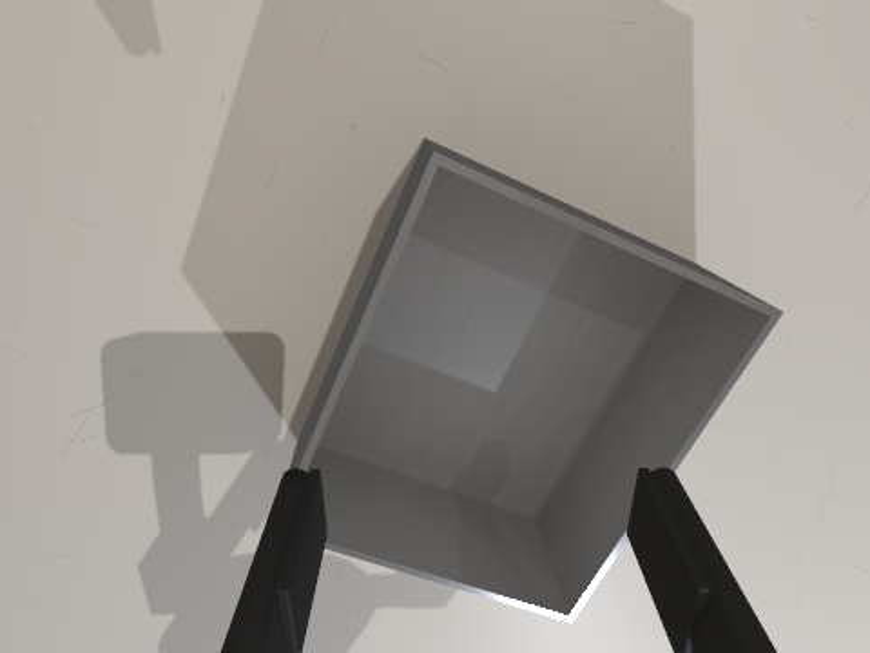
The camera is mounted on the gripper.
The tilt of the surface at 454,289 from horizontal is 0°.
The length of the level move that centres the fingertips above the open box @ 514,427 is 1.3 cm.
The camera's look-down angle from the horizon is 68°.
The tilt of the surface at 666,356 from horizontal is 90°.
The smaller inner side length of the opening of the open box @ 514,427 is 9.3 cm.
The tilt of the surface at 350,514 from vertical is 0°.
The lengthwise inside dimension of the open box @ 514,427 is 10.8 cm.
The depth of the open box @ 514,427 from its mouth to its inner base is 4.5 cm.
